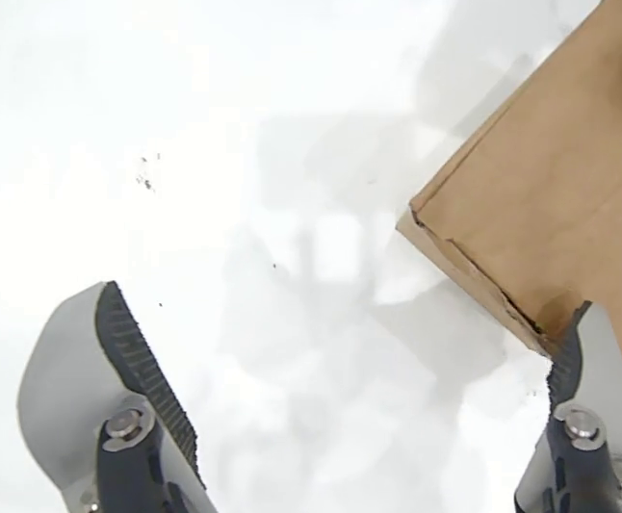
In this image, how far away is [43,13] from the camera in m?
0.222

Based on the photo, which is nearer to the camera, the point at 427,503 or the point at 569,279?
the point at 569,279

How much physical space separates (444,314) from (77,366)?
0.483 feet

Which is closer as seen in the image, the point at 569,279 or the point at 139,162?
the point at 569,279

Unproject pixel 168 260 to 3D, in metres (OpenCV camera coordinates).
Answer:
(-0.061, 0.002, 0.211)

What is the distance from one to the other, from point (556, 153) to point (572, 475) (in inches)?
3.39

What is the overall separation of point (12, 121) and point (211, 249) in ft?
0.346

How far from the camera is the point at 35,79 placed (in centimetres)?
22.2

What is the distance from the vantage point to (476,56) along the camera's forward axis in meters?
0.194

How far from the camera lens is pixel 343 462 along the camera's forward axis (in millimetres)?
196

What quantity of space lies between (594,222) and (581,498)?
8.0 cm

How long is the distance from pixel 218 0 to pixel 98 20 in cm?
5.3

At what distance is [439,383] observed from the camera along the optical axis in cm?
19.2

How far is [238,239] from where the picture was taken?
0.206 meters

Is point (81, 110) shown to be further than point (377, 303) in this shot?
Yes

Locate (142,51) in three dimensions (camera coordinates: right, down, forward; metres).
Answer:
(-0.072, -0.087, 0.215)

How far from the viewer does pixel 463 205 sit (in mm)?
123

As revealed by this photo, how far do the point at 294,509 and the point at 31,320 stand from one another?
145 millimetres

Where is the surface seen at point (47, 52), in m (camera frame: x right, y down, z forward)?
(-0.114, -0.089, 0.221)

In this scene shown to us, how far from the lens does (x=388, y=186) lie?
0.198 m

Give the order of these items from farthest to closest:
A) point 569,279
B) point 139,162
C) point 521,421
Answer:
1. point 139,162
2. point 521,421
3. point 569,279

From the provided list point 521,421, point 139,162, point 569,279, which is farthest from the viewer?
point 139,162

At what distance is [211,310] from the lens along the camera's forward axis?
207mm
